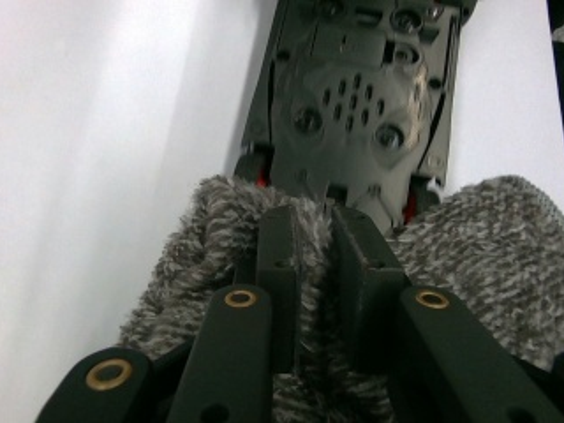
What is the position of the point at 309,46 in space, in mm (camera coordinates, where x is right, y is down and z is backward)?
(10, -63, -147)

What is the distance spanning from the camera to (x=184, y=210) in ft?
0.482

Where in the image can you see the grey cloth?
(469, 265)

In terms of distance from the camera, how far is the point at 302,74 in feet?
0.466

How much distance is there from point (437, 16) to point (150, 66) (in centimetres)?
11.8

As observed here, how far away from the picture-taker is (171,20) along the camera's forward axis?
16.9cm

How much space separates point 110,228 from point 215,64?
8.2 cm

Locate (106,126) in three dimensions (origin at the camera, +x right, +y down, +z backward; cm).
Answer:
(-7.1, -3.5, -15.3)

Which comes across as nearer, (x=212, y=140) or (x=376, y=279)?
(x=376, y=279)

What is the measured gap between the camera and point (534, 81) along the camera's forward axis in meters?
0.177

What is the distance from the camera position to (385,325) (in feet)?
0.244

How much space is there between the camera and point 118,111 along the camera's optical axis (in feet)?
0.510

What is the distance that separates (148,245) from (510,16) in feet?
0.652

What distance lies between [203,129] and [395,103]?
76 mm

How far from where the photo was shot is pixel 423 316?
6.5cm

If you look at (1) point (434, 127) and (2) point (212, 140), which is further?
(2) point (212, 140)

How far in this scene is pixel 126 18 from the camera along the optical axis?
0.167 meters

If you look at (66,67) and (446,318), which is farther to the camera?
(66,67)
